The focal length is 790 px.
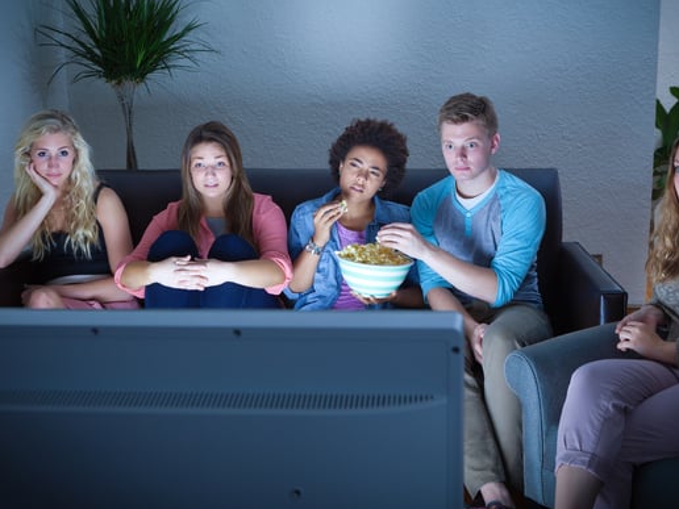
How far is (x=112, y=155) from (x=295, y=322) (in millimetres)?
3337

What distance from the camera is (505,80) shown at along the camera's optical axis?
12.0ft

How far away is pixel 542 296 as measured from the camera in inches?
107

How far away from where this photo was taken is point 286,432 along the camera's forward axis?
0.64m

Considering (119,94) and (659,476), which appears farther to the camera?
(119,94)

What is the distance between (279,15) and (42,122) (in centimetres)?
145

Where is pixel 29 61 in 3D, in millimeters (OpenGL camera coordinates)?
(-1310, 818, -3342)

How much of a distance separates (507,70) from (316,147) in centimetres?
95

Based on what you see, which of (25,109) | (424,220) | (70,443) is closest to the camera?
(70,443)

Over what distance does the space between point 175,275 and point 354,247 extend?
0.49 metres

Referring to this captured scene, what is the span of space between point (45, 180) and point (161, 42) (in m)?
1.01

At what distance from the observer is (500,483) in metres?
2.04

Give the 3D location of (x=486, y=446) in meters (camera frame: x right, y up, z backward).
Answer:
(0.38, -0.50, -2.08)

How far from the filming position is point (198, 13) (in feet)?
11.8

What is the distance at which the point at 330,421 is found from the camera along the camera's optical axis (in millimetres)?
638

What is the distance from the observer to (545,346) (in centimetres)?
192

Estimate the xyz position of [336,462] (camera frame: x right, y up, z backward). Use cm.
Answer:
(0, -17, -65)

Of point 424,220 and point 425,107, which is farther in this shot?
point 425,107

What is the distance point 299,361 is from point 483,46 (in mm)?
3218

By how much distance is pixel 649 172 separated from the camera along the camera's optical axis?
12.3ft

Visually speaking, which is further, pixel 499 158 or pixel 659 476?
pixel 499 158

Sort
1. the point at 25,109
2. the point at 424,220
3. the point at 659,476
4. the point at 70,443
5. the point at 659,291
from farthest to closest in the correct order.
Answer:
the point at 25,109 > the point at 424,220 > the point at 659,291 > the point at 659,476 > the point at 70,443

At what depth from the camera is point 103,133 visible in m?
3.72
